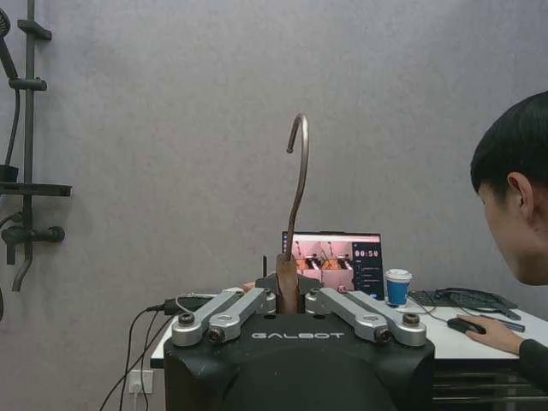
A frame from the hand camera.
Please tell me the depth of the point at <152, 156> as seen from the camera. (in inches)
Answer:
40.6 inches
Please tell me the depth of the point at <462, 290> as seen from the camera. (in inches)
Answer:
42.6 inches
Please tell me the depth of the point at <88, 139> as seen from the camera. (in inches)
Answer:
40.1 inches
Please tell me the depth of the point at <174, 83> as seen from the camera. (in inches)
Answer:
40.6 inches
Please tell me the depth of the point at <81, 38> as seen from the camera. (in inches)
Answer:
39.8 inches
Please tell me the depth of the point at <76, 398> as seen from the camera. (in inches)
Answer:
40.8 inches
